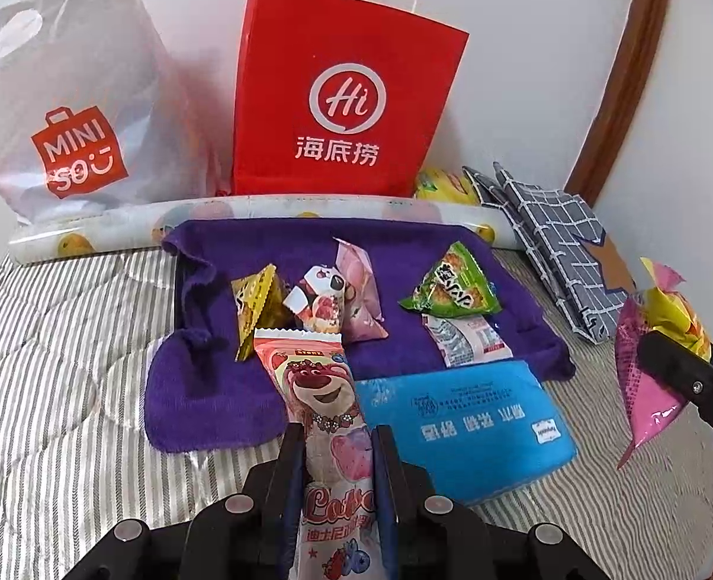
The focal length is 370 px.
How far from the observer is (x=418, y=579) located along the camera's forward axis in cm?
5.5

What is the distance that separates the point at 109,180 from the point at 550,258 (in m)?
0.516

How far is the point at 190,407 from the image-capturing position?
0.600 ft

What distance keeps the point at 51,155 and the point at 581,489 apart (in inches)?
22.64

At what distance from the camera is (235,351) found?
0.849 feet

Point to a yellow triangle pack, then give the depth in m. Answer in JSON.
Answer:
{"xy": [256, 302], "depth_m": 0.241}

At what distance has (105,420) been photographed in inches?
7.56

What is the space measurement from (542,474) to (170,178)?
408 millimetres

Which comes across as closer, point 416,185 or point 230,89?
point 230,89

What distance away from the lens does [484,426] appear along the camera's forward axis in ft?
0.628

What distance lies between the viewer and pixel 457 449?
0.176 meters

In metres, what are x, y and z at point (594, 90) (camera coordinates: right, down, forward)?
(0.486, -0.429, 0.549)

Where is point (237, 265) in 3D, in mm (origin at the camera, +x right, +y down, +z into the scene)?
(-112, -25, 333)

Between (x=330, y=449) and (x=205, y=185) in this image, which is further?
(x=205, y=185)

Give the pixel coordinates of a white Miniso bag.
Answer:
(65,105)

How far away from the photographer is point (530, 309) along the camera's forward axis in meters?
0.342

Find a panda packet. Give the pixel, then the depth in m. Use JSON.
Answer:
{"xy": [323, 300], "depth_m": 0.241}

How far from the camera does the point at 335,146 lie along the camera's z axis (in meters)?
0.393

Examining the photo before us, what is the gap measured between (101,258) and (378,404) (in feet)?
1.034

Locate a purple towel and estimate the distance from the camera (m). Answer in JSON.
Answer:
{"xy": [195, 390], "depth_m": 0.195}

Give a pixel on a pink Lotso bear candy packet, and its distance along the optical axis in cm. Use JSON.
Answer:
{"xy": [326, 442], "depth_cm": 9.9}

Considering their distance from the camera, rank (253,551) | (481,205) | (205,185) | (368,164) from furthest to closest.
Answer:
(481,205), (368,164), (205,185), (253,551)

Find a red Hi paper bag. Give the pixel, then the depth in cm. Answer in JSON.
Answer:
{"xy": [344, 93], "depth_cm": 35.3}
